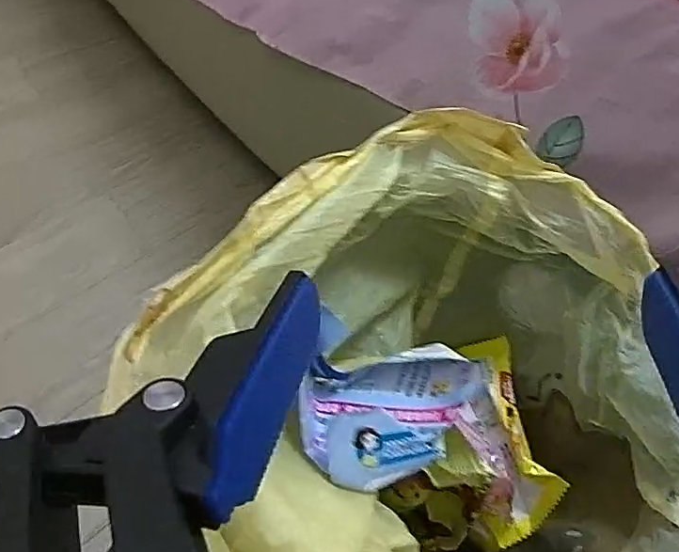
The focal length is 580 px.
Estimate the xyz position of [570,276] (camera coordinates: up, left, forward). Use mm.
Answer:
(-3, -114, 273)

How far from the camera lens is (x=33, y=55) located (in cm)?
91.8

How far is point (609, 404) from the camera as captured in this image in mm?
249

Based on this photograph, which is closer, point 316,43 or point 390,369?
point 390,369

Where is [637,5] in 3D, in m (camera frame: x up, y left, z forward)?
(0.223, -0.246, 0.398)

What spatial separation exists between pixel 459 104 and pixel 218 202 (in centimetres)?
42.6

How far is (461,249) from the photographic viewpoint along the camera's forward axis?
0.972 feet

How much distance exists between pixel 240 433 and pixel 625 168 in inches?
19.76

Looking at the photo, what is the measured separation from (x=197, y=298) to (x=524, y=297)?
0.185 meters

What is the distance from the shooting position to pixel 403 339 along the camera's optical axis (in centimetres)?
29.3

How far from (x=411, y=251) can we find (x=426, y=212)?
0.077ft

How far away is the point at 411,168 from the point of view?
0.258m

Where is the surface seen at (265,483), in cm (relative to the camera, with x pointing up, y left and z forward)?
(-6.6, 2.5, 17.4)

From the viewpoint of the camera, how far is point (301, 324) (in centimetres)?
11.7

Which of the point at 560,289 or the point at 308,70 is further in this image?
the point at 308,70

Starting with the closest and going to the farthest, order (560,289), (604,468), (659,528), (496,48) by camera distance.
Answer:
(659,528)
(604,468)
(560,289)
(496,48)

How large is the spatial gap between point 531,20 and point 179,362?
45.3cm

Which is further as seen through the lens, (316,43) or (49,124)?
(49,124)

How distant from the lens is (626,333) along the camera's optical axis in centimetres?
25.0

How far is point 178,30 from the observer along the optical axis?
856mm

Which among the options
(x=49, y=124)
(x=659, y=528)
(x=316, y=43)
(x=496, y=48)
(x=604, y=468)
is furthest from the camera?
(x=49, y=124)

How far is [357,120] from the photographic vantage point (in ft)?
2.258

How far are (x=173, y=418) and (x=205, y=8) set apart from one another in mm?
825
